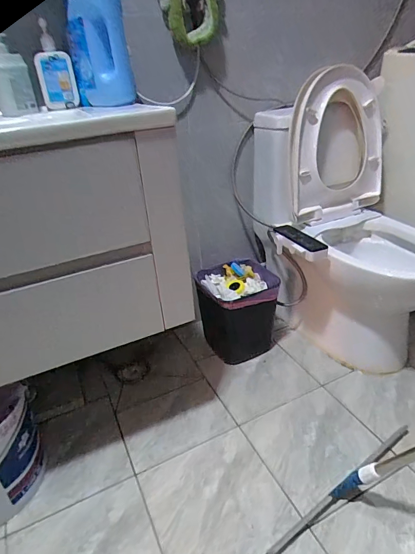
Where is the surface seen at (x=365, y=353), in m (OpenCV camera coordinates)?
(0.497, 0.242, 1.163)

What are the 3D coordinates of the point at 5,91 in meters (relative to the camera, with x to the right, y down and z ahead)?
(-0.458, -0.421, 0.839)

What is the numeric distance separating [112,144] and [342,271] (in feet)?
2.26

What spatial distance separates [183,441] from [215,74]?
1.07 meters

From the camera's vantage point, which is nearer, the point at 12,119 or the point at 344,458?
the point at 12,119

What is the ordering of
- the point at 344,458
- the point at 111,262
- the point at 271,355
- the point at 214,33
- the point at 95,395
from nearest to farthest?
the point at 111,262 → the point at 344,458 → the point at 214,33 → the point at 95,395 → the point at 271,355

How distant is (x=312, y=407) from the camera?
3.487 ft

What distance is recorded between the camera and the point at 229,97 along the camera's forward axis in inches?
46.50

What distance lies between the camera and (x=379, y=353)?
3.749 feet

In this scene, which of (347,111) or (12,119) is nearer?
(12,119)

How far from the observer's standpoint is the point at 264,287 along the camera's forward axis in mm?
1200

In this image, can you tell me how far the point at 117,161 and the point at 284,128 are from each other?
64.8 cm

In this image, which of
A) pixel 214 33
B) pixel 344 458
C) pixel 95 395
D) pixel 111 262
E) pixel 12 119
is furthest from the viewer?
pixel 95 395

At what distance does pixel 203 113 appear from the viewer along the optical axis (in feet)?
3.71

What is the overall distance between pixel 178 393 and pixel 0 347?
61.1 centimetres

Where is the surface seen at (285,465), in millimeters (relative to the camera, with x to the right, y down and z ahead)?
(195, 469, 918)

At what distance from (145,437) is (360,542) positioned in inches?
21.97

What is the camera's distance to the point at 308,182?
1102 mm

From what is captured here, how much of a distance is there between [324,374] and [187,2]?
1111 millimetres

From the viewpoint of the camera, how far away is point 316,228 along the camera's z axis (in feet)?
3.96

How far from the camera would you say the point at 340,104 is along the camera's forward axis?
3.562ft

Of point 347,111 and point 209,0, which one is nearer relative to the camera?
point 209,0

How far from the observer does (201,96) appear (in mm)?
1087
